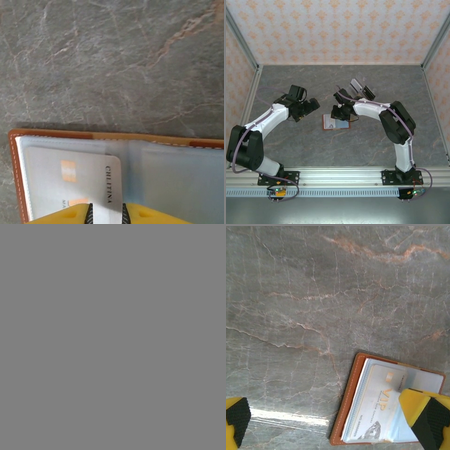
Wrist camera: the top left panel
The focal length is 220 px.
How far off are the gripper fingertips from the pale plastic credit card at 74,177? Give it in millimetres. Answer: 24
